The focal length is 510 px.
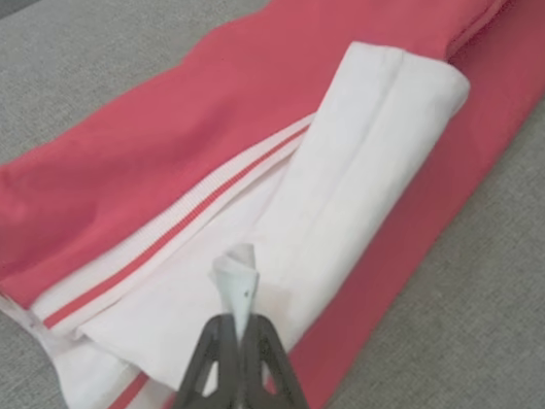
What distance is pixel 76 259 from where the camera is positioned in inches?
6.38

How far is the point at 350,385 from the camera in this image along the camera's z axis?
0.531 ft

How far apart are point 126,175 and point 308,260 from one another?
80 millimetres

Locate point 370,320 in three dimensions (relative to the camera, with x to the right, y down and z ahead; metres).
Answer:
(0.034, 0.040, 0.172)

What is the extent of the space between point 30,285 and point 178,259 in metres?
0.049

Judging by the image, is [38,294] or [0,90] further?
[0,90]

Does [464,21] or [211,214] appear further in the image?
[464,21]

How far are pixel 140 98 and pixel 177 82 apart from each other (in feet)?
0.054

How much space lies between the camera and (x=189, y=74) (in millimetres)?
209

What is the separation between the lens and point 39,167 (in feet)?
0.541

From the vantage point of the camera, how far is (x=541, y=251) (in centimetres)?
19.8

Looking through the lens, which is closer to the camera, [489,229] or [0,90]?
[489,229]

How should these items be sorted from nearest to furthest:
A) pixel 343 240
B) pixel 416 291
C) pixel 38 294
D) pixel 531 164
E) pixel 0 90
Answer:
pixel 343 240
pixel 38 294
pixel 416 291
pixel 531 164
pixel 0 90

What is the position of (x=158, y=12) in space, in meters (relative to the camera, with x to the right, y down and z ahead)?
(-0.063, -0.104, 0.292)

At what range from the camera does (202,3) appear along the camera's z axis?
294mm

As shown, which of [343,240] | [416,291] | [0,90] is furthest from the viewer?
[0,90]

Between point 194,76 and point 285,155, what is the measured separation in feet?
0.182

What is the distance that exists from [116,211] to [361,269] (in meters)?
0.087

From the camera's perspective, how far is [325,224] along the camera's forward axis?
0.456 feet

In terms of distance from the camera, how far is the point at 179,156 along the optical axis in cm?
18.6

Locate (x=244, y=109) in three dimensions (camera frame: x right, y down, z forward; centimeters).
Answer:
(-1.1, -3.6, 20.2)

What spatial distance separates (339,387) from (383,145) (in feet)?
0.256

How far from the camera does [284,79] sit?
214 mm
